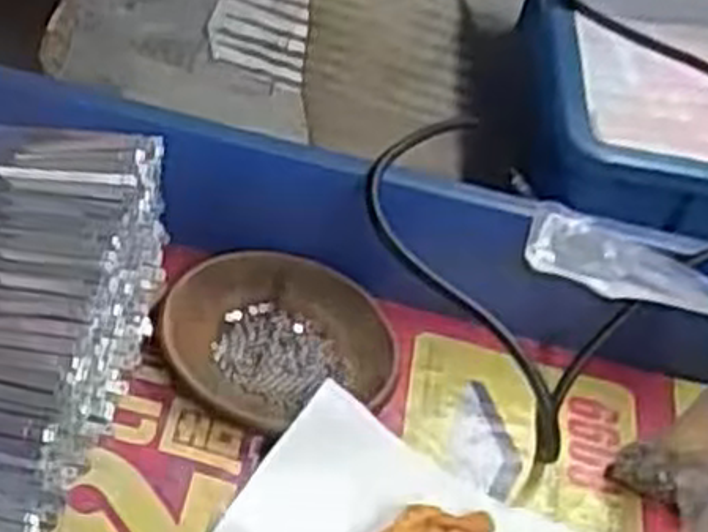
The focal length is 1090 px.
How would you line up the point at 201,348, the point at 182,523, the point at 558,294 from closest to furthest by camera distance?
the point at 182,523
the point at 201,348
the point at 558,294

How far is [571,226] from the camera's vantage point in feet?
1.183

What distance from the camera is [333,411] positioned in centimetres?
49.4

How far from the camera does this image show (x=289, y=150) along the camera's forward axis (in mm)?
543

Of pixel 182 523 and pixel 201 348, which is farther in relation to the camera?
pixel 201 348

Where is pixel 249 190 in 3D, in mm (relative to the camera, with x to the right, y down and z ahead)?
(-52, -37, 548)

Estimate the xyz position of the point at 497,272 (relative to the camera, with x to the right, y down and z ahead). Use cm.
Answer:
(6.6, 0.5, 57.4)

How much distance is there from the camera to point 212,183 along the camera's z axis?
545 mm

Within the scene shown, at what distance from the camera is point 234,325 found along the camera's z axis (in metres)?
0.537

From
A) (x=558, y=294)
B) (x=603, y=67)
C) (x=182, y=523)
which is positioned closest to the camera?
(x=182, y=523)

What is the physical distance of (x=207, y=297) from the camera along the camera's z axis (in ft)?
1.750

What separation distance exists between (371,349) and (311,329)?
0.030m

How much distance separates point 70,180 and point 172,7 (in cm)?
29.5

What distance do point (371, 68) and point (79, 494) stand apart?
396 millimetres

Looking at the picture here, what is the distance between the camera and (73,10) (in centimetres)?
70.9

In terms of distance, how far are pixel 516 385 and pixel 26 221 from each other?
248 mm

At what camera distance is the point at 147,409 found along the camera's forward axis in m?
0.492

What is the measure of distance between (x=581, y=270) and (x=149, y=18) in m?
0.459

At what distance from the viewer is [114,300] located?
472mm

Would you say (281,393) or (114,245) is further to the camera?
(281,393)

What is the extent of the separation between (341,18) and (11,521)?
480mm

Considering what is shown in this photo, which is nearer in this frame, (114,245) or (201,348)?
(114,245)

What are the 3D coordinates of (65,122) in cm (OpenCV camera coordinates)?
(-14.1, -7.3, 53.5)
